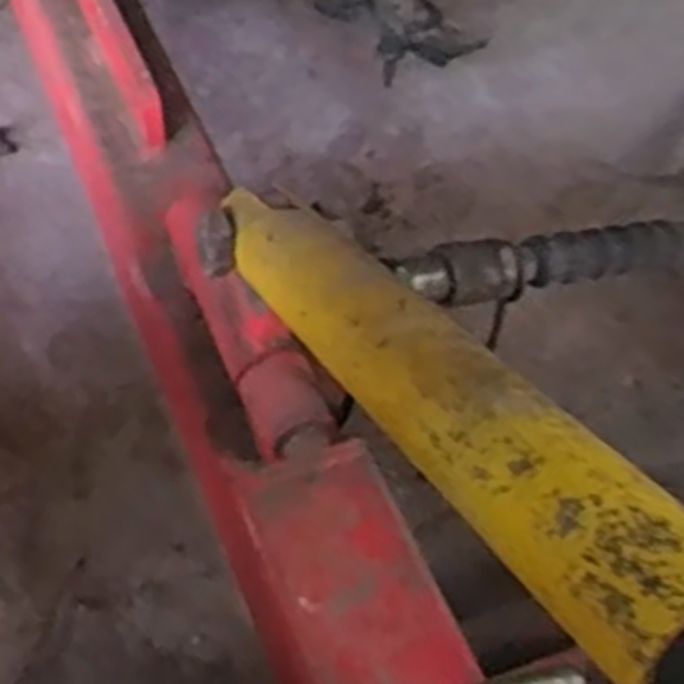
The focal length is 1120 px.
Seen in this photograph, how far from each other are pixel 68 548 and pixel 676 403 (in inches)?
20.31

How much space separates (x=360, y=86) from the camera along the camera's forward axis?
3.916 feet

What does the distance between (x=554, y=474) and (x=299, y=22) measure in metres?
0.952

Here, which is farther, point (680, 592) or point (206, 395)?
point (206, 395)

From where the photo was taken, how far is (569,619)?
35.8 centimetres

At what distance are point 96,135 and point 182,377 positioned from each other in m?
0.239

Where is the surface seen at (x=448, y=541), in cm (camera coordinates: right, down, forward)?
(8.1, 15.4, 87.9)

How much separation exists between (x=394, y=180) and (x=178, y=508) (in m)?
0.426

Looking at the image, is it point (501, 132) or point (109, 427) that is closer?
point (109, 427)

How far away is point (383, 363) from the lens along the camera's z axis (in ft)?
1.550

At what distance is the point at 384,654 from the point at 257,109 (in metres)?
0.709

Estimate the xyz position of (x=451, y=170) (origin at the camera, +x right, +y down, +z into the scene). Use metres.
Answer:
(0.110, -0.173, 1.132)

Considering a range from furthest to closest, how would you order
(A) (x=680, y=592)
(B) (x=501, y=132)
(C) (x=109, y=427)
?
(B) (x=501, y=132) > (C) (x=109, y=427) > (A) (x=680, y=592)

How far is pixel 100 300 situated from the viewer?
1.003m

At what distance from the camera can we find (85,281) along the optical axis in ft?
3.327

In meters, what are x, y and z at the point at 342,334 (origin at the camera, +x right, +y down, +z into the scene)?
(0.000, -0.004, 0.504)

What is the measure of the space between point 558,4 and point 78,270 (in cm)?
66.7

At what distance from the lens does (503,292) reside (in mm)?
599

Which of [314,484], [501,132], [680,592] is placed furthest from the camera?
[501,132]

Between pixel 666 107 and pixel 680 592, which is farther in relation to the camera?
pixel 666 107

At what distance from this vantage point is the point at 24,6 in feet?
3.242

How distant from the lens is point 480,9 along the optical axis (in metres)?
1.293

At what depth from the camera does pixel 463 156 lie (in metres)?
1.138
